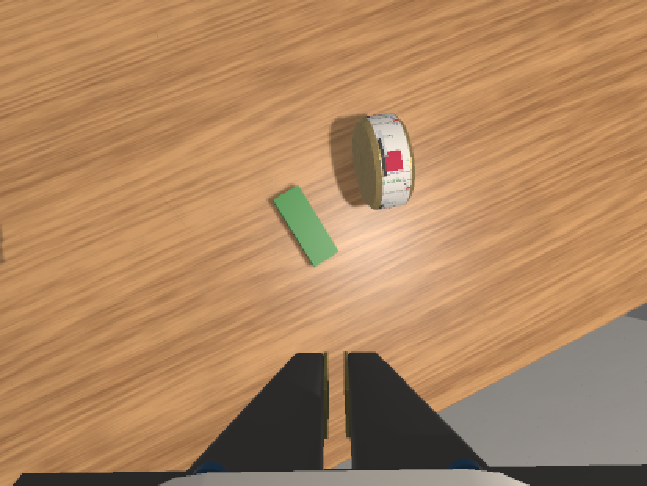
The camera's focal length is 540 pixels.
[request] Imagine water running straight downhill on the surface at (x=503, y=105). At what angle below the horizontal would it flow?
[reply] About 0°.
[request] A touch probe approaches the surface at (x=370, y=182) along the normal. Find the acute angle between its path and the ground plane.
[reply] About 1°.
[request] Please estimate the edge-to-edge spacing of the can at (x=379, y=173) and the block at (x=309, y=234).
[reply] About 5 cm.
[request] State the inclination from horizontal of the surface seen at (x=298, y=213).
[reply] About 0°.
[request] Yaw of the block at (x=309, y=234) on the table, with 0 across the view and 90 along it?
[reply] About 58°.
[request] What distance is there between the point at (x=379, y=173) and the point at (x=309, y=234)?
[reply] About 10 cm.
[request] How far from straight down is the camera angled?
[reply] About 10°.
